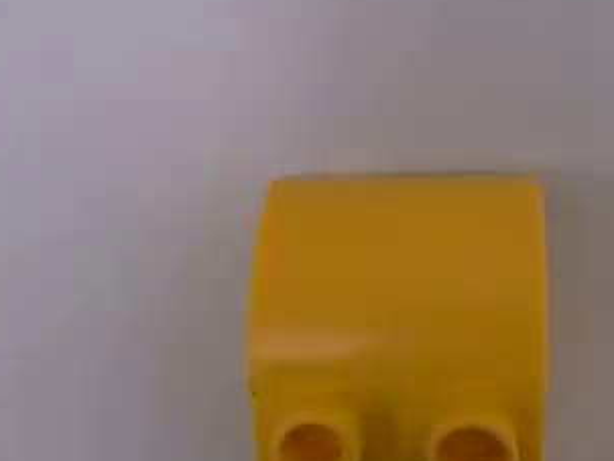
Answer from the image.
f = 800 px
> Depth to the spot at pixel [425, 137], please. Use metres.
0.093
> Range to the spot at pixel [39, 92] in metres?
0.097
> How much distance separates the camera from the spot at pixel [251, 252] in metres?
0.100
> What distance separates the spot at pixel [562, 277] from the camera in metres?
0.096
> Estimate, in the real 3D scene, the distance from the spot at pixel [155, 39] to the spot at pixel [299, 362]. Use metres.
0.041
> What distance is the spot at pixel [155, 39] from the camera at in metres?
0.094
> What distance is the spot at pixel [5, 419] from the camera at in metres?
0.111
> What distance separates the spot at pixel [299, 362] from the camera in metres?
0.081
